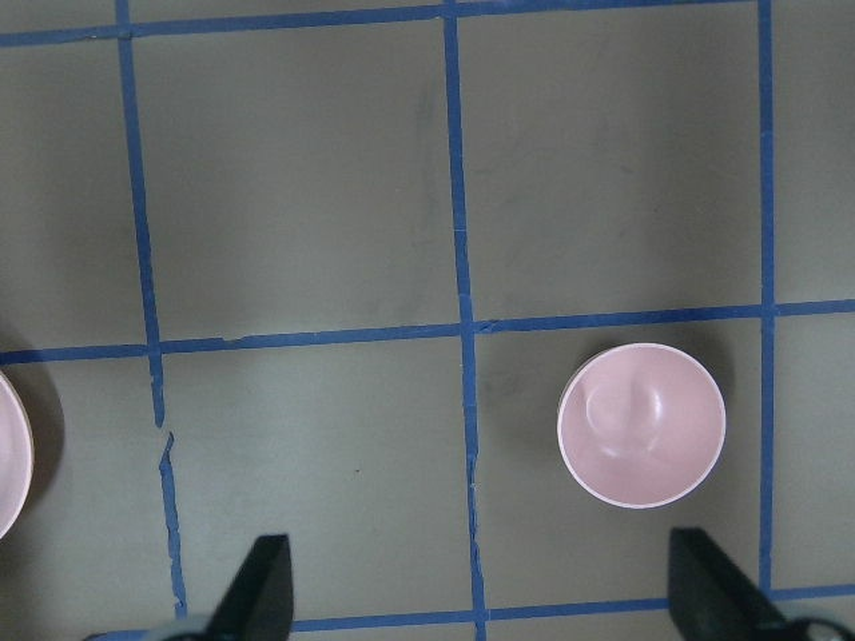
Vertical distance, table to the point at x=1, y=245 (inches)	0.0
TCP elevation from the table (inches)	12.7
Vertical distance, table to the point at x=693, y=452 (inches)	1.4
